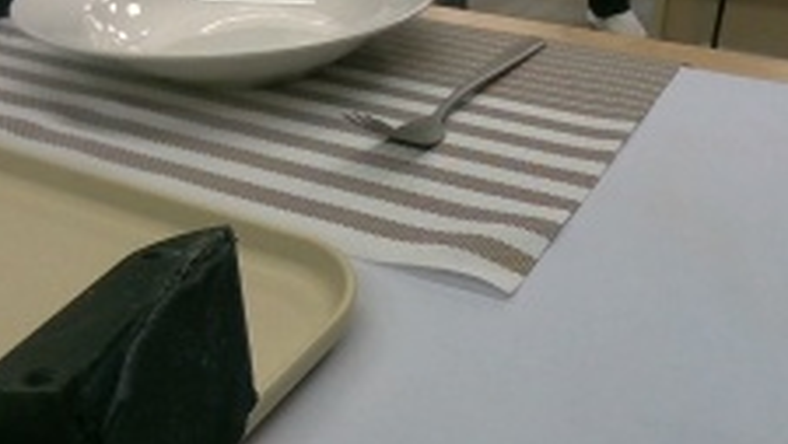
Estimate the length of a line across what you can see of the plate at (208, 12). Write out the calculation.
Actual size ≈ 19.7 cm
Edge pixels: (12, 10), (418, 10)
Apparent size = 418 - 12 = 406 px
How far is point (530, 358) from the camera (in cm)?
22.6
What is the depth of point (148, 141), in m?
0.332
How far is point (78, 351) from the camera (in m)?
0.069
